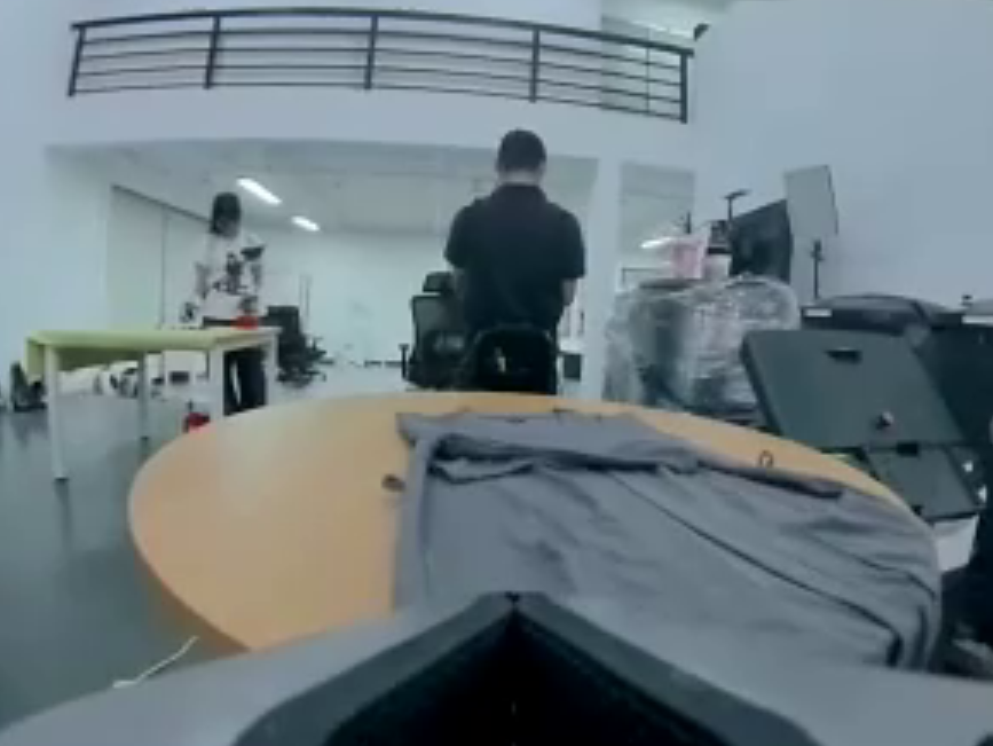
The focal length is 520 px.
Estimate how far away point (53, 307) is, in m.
4.24
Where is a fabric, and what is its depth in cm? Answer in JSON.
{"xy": [565, 503], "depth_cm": 53.2}
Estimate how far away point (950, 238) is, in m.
2.00
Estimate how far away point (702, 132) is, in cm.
438.0
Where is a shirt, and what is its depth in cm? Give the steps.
Position in the image: (510, 249)
Endpoints: (513, 183), (513, 324)
Span in the image = 324 - 183 = 141 px
Real span ≈ 47.5 cm
Depth = focal length · real span / span in the image = 520 · 47.5 / 141 = 175.2 cm
